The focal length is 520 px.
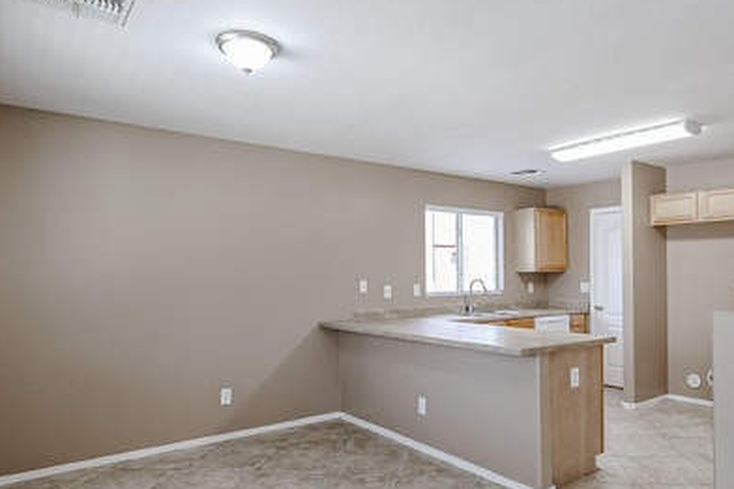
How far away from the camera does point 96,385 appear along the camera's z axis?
3.91 m

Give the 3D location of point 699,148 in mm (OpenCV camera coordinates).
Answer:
(2981, -853, 4385)

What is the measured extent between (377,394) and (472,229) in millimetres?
2479

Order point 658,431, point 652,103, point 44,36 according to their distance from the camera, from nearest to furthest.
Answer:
point 44,36 < point 652,103 < point 658,431

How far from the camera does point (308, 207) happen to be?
191 inches

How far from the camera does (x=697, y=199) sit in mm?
4679

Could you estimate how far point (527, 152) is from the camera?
15.4 ft

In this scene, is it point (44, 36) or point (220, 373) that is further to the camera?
point (220, 373)

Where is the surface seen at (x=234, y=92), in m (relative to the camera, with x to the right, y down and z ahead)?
(-0.79, -0.93, 3.41)

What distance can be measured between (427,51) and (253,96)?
1.29 metres

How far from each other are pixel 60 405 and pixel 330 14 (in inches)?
125

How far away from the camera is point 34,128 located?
3827mm

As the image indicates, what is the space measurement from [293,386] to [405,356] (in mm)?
1178

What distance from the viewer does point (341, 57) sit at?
110 inches

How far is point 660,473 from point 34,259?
4.39 m

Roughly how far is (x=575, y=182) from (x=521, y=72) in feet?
12.1

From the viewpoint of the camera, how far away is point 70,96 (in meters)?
3.57

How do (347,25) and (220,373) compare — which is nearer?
(347,25)

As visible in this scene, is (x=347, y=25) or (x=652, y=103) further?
(x=652, y=103)

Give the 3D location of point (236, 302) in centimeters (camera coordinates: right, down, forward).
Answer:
(-105, 49, 447)

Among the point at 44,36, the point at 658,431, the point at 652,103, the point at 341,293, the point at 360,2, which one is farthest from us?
the point at 341,293

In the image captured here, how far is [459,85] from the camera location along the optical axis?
10.2 feet

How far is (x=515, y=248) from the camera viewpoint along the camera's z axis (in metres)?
6.23
